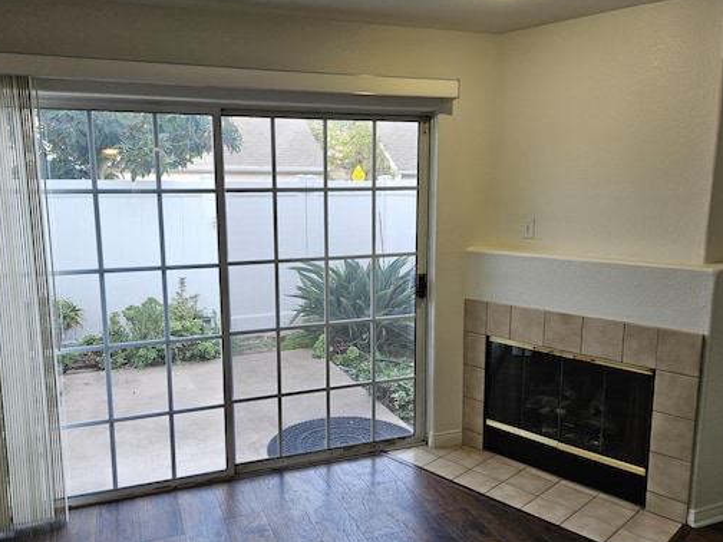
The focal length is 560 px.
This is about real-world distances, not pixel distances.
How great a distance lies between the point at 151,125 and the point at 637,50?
88.2 inches

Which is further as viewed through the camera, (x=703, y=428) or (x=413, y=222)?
(x=413, y=222)

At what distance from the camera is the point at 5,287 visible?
228 cm

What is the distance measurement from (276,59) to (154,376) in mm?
1624

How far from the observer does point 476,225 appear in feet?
10.4

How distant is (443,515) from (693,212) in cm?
176

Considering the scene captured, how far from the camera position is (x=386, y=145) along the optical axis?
9.93ft

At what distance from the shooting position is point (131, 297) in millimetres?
2576

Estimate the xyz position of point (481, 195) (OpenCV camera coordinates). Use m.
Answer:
(0.67, -0.42, 3.16)

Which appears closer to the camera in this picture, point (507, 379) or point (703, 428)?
point (703, 428)

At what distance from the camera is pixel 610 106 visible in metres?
2.70

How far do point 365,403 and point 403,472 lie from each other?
43 centimetres

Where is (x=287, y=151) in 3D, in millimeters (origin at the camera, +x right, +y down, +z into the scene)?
(-374, -604, 2807)

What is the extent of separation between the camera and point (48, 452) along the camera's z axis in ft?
7.90

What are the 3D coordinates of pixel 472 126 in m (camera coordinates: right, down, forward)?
(0.61, -0.79, 3.08)

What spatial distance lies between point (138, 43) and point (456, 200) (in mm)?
1748

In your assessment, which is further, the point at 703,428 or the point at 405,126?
the point at 405,126

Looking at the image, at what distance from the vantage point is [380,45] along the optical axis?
279cm

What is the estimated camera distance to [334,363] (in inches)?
121

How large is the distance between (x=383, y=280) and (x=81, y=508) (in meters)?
1.89

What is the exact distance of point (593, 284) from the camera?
8.82 feet
